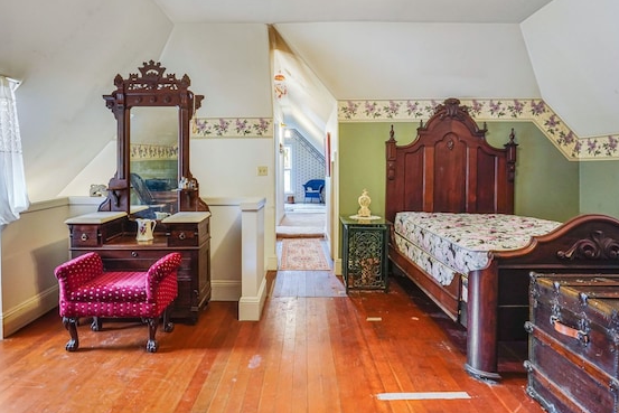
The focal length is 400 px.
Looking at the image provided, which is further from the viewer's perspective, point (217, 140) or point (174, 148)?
point (217, 140)

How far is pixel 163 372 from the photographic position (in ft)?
7.53

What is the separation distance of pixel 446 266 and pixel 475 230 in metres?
0.53

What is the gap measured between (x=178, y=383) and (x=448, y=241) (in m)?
1.87

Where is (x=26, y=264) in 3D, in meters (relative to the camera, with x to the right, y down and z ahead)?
(-2.14, 0.44, 3.01)

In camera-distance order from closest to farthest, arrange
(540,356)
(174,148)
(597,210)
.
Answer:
1. (540,356)
2. (174,148)
3. (597,210)

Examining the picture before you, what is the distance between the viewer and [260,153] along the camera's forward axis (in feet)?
14.7

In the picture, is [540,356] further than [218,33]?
No

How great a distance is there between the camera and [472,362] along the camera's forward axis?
2.33 metres

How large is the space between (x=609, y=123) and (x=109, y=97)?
14.6 feet

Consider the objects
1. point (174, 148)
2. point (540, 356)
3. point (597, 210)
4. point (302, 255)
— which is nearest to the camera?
point (540, 356)

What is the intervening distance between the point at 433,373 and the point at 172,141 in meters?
2.53

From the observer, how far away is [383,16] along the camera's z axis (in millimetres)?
3530

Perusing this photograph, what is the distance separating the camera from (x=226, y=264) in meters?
3.54

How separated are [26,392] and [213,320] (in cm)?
127

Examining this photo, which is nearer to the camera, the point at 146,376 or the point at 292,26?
the point at 146,376

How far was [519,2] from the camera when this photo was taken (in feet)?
10.7

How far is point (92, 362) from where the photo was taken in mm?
2398

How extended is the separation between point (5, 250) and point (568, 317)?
341 cm

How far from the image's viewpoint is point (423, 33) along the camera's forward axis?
374 cm

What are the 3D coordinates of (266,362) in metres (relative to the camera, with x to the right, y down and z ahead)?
(-0.26, 0.94, 2.45)

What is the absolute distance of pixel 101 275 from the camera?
9.12 ft

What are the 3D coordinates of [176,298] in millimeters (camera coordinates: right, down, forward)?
(-979, 673, 2956)
